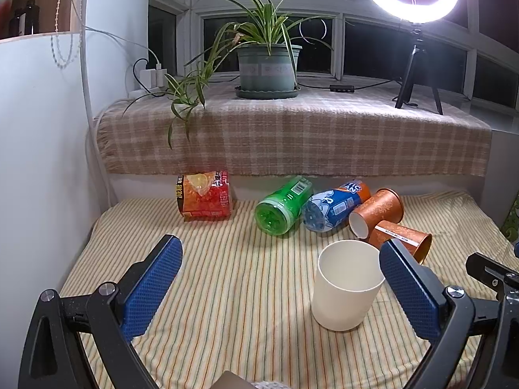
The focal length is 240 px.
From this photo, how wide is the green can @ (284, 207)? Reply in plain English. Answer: 0.062 m
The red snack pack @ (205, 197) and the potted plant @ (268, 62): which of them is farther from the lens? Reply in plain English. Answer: My answer is the potted plant.
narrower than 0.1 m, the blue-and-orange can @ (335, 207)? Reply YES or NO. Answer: YES
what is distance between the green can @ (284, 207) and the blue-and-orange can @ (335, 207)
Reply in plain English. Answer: ~0.084 m
